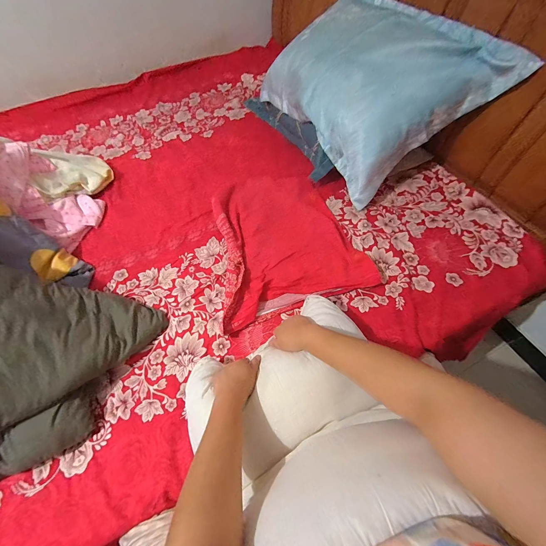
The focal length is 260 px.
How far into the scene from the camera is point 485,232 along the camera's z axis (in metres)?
0.758

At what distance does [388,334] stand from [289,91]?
2.831 feet

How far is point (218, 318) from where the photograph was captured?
27.89 inches

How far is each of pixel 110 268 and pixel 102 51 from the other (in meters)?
1.191

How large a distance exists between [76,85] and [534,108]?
184.3cm

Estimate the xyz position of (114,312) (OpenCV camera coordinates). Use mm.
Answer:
(-405, 101, 665)

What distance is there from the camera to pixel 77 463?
1.809 ft

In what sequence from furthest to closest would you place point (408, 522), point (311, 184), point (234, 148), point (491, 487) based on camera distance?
point (234, 148) > point (311, 184) > point (408, 522) > point (491, 487)

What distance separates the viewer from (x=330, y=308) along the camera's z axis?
0.609 metres

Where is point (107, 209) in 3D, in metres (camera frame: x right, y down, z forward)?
(-0.588, -0.226, 0.928)

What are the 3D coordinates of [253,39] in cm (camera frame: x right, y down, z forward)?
(-10.7, -128.9, 143.6)

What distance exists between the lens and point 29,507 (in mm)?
513

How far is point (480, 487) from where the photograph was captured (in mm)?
257

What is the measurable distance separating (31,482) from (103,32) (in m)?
1.717

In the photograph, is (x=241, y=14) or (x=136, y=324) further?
(x=241, y=14)

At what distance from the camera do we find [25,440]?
0.513 meters

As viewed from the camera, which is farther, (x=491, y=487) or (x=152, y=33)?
(x=152, y=33)

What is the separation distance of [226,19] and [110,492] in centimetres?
197.1

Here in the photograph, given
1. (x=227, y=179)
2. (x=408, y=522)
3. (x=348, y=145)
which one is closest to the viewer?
(x=408, y=522)

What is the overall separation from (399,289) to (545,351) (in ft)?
2.359

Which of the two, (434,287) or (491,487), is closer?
(491,487)

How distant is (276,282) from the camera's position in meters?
0.734

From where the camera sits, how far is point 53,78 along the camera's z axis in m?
1.259
